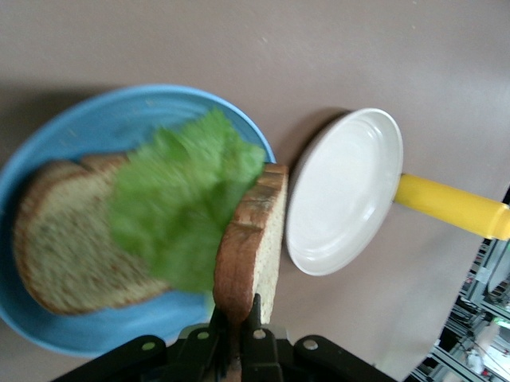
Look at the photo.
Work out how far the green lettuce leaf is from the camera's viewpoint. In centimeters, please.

18.0 cm.

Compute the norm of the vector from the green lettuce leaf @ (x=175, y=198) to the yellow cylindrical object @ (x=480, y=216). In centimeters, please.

37.4 cm.

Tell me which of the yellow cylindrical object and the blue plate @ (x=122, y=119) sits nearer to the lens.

The blue plate.

